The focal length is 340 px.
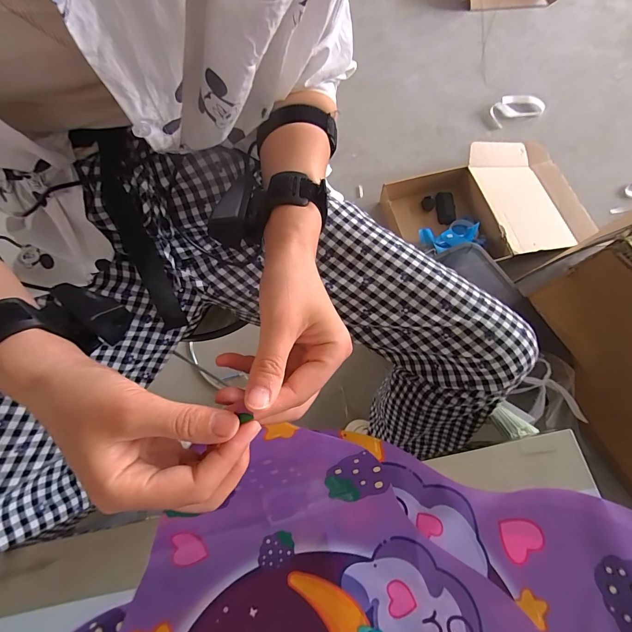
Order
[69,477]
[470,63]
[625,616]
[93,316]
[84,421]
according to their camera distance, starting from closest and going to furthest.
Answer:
[84,421]
[93,316]
[625,616]
[69,477]
[470,63]

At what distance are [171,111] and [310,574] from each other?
44.2cm

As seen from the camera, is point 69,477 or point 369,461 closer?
point 369,461

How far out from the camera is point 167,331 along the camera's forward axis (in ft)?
1.371

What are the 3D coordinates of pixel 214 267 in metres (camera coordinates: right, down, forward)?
(-0.123, -0.058, 0.407)

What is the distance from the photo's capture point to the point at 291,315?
208 mm

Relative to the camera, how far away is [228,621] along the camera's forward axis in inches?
13.80

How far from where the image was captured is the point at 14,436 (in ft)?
1.176

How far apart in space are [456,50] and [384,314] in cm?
144.2

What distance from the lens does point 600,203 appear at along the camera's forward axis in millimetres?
1037

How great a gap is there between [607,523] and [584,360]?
0.379 meters

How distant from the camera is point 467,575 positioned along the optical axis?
1.167ft

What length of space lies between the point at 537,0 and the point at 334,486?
2.003 meters

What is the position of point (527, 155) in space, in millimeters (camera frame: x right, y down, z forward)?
(668, -508, 1063)

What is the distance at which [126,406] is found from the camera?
0.579ft

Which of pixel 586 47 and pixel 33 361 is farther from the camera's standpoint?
pixel 586 47

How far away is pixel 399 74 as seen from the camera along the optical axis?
1.267 metres

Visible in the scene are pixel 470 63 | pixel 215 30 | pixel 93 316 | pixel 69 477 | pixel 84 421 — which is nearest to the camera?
pixel 84 421

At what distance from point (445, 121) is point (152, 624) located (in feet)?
4.637

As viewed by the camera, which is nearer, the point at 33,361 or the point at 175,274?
the point at 33,361

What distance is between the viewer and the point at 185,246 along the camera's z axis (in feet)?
1.302

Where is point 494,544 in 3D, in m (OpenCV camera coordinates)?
(0.193, 0.248, 0.364)

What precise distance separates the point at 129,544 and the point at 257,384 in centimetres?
33.7
